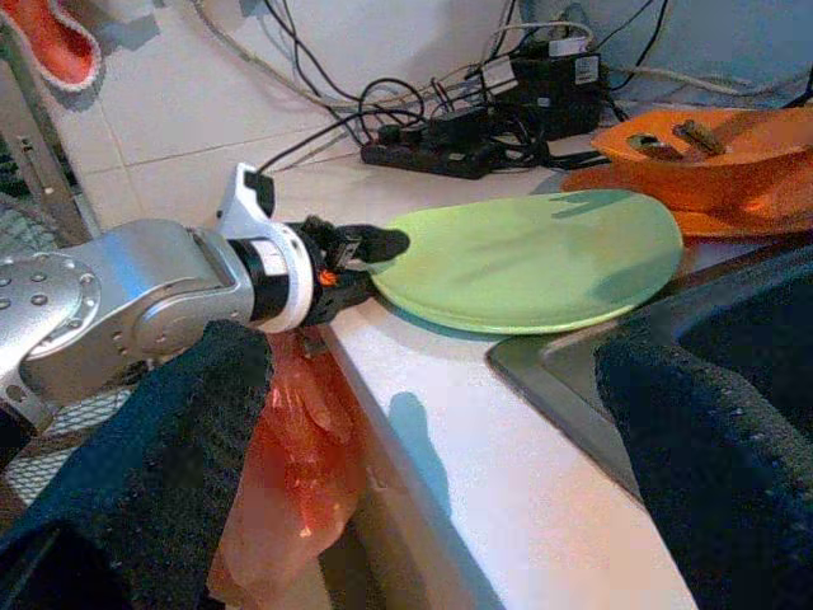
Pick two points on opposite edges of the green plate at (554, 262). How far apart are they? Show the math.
Actual span ≈ 21.0 cm
Edges: (374, 279), (681, 251)
Apparent span = √((681 − 374)² + (279 − 251)²) = 308 px
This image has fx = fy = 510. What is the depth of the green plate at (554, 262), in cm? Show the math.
Depth = focal length × actual span ÷ apparent span = 510 × 21.0 ÷ 308 = 34.8 cm
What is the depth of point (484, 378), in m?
0.28
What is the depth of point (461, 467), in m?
0.22
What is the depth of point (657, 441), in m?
0.08
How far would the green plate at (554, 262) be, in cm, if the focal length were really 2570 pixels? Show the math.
Depth = focal length × actual span ÷ apparent span = 2570 × 21.0 ÷ 308 = 175.2 cm
